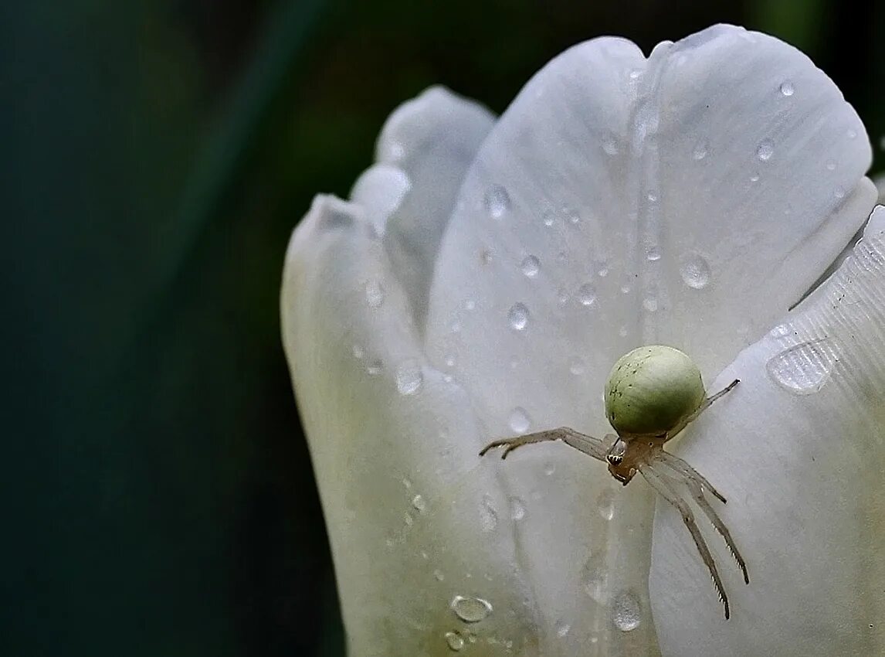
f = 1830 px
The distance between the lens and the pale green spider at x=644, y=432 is 122 mm.
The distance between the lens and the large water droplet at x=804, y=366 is 121 mm.
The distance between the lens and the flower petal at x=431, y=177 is 150 mm.
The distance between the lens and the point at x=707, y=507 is 122 mm.
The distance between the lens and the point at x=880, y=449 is 120 mm.
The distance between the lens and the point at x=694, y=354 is 127 mm.
